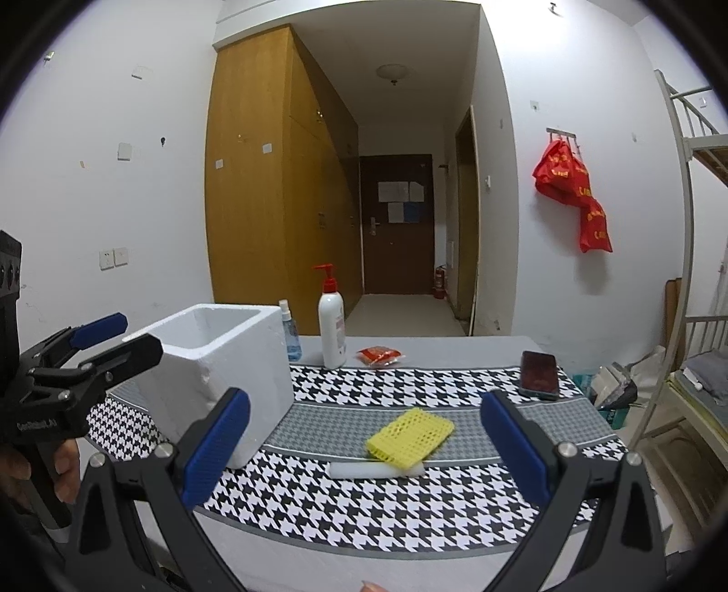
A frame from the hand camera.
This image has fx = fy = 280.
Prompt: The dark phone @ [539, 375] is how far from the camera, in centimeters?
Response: 42.9 cm or so.

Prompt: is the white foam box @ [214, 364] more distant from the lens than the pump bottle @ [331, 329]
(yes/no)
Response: No

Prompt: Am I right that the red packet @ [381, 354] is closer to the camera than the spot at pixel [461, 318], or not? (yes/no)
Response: Yes

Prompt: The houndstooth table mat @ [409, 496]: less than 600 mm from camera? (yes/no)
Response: Yes

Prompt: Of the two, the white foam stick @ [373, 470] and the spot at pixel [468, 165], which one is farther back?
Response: Farther: the spot at pixel [468, 165]

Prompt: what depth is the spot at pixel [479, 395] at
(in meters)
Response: Around 0.422 m.

